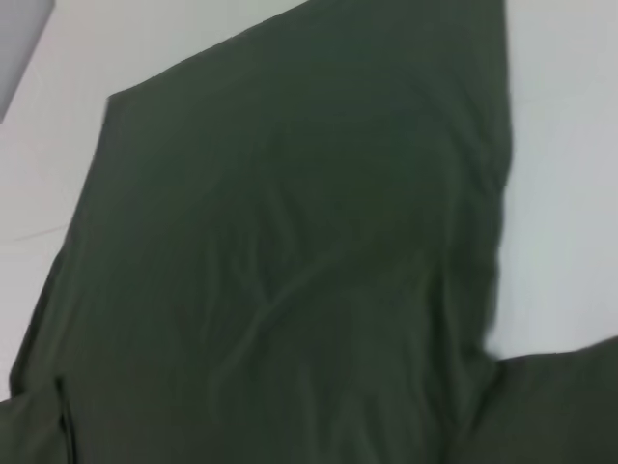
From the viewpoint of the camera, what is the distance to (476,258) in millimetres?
381

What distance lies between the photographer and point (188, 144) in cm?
65.3

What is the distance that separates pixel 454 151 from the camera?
43.7cm

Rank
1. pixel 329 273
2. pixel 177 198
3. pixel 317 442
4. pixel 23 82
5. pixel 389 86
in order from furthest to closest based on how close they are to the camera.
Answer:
1. pixel 23 82
2. pixel 177 198
3. pixel 389 86
4. pixel 329 273
5. pixel 317 442

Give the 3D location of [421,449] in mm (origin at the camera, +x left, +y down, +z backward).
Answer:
(-62, 126, -344)

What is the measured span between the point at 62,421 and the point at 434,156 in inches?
16.10

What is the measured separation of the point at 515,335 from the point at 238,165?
13.12 inches

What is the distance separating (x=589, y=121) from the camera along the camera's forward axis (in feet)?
1.261

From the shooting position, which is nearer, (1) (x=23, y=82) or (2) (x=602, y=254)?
(2) (x=602, y=254)

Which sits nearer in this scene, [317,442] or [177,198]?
[317,442]

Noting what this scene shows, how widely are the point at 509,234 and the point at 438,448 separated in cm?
14.0

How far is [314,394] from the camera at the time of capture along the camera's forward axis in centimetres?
40.3

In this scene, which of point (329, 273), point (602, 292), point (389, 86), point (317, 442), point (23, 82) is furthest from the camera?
point (23, 82)

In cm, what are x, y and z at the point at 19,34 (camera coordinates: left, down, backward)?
(53.9, -36.5, -108.0)

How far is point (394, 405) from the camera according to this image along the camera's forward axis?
0.366 meters

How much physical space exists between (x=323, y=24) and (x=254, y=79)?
9.4 centimetres

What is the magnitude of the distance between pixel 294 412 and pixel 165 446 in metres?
0.122

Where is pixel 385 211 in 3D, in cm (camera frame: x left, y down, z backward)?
(-5.5, -1.7, -44.7)

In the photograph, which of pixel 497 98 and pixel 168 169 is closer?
pixel 497 98

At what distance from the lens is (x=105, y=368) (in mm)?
546

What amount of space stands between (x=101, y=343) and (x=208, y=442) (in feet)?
0.616

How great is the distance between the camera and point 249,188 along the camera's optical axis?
556mm

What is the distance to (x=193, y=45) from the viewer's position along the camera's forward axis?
2.479 feet
